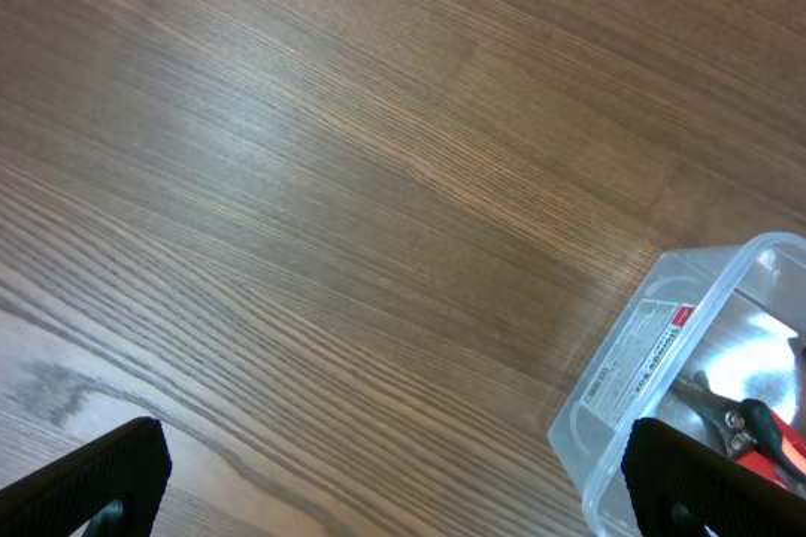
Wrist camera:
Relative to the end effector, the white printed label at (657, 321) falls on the right.
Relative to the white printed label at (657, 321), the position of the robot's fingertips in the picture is lower.
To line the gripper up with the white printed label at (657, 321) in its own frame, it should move 5.9 inches to the right and 3.1 inches down.
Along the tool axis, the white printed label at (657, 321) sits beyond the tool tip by 6.7 inches.
